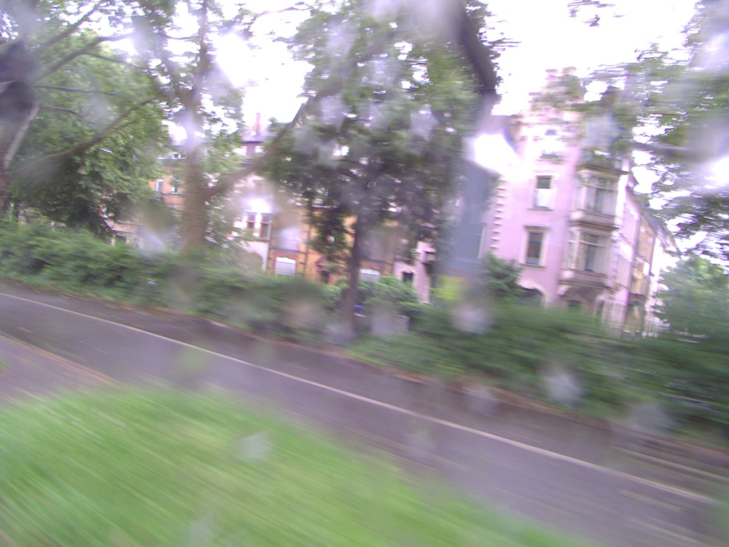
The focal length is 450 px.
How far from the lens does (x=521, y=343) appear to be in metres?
5.94

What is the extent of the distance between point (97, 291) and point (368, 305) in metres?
18.2

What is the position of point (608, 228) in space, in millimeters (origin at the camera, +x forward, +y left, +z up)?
(28684, -15244, 2671)

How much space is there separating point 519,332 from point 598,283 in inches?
1027

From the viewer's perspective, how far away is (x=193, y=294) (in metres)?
9.57

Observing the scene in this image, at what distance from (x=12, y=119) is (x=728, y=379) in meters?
8.21

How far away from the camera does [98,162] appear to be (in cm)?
2533

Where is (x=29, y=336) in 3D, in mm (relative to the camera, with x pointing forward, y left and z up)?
(6094, 4665, -845)

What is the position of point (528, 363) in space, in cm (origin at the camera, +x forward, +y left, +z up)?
(589, -213, -114)

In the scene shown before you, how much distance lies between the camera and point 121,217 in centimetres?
3262

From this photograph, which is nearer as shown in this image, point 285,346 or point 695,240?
point 285,346

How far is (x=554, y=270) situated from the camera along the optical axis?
29.3 meters

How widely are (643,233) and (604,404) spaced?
4456 cm

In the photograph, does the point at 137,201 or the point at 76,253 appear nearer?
the point at 76,253

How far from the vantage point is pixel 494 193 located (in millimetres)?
6989

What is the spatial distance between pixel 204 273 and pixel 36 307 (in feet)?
10.4

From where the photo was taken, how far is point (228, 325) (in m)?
8.55

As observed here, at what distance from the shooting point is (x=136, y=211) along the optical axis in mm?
32197

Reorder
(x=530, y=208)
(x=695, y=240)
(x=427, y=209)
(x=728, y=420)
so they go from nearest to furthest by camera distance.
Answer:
1. (x=728, y=420)
2. (x=427, y=209)
3. (x=695, y=240)
4. (x=530, y=208)

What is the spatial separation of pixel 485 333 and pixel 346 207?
16249 mm

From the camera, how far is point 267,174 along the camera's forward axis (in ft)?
61.3

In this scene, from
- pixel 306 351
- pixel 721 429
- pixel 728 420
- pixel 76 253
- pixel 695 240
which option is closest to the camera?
pixel 721 429

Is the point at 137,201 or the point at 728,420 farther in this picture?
the point at 137,201
